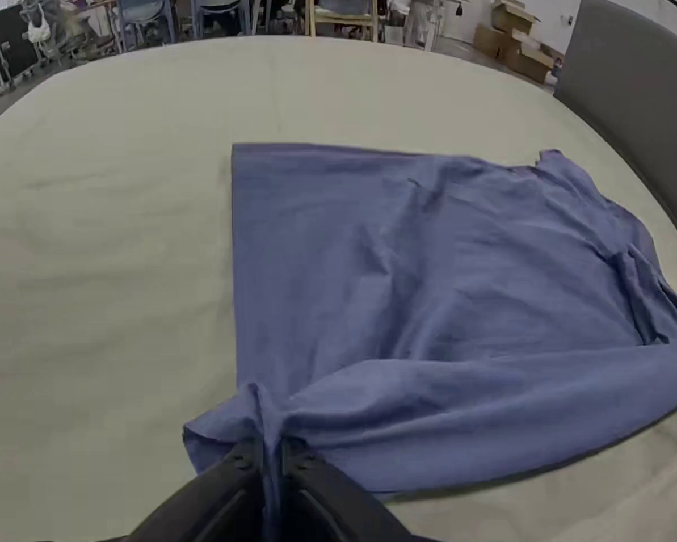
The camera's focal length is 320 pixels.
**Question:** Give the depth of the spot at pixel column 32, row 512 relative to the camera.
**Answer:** Approximately 10.8 cm.

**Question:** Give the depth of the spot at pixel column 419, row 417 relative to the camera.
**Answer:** Approximately 18.0 cm.

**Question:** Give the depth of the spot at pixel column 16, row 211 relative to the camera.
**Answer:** Approximately 28.7 cm.

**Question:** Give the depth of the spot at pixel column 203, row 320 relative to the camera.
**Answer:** Approximately 23.6 cm.

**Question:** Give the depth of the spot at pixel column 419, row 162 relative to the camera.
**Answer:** Approximately 37.7 cm.

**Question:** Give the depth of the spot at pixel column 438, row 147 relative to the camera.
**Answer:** Approximately 47.3 cm.

